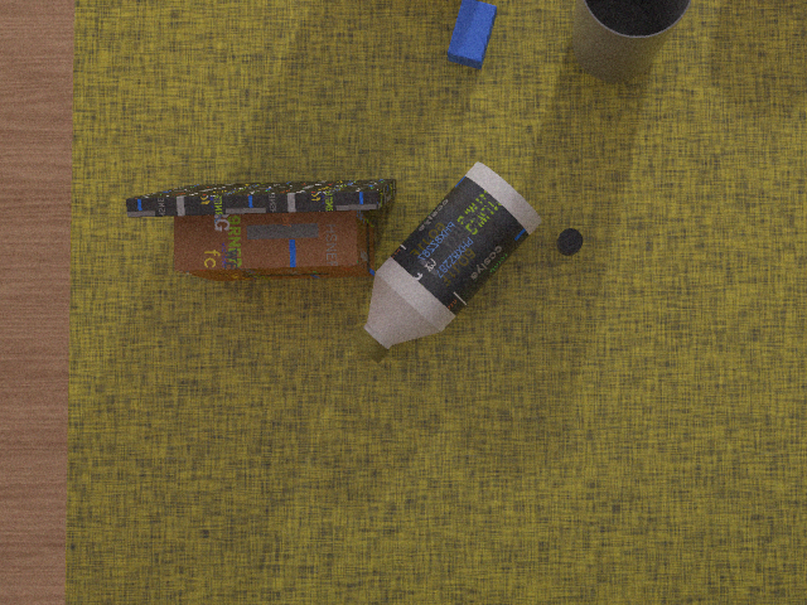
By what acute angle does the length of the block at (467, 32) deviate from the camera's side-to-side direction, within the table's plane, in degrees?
74 deg.
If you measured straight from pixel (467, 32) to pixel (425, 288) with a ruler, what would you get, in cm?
21.4 cm.
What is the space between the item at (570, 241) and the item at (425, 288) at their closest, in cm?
1.8 cm.
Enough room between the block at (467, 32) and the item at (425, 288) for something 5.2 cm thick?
Yes.
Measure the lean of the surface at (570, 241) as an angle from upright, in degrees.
90 deg.
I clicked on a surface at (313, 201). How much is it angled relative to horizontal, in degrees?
13 deg.
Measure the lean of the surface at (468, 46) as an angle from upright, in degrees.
90 deg.
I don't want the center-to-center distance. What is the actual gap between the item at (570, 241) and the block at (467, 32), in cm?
15.0 cm.
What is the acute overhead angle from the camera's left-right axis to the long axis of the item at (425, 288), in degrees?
48 deg.
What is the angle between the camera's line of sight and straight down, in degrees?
6 deg.
